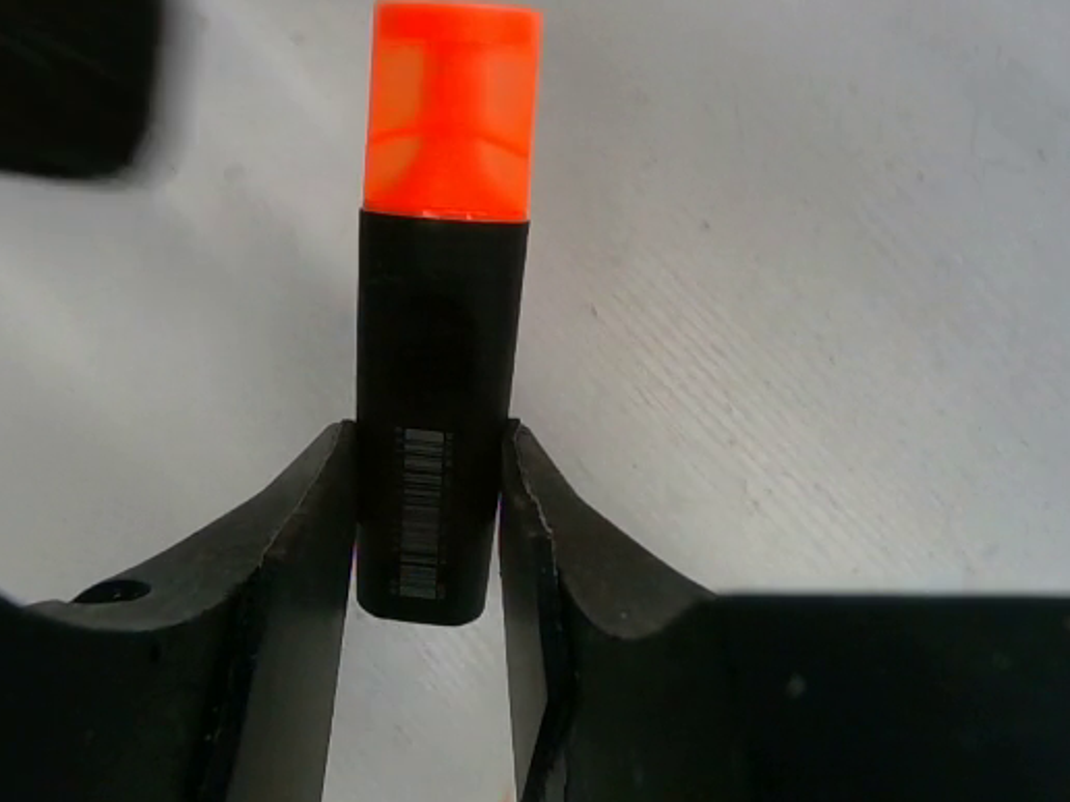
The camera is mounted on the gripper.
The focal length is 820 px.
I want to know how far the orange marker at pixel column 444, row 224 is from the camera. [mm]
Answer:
roughly 126 millimetres
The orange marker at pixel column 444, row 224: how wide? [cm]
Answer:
roughly 2.6 centimetres
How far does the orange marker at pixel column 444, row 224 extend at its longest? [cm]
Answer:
roughly 10.3 centimetres
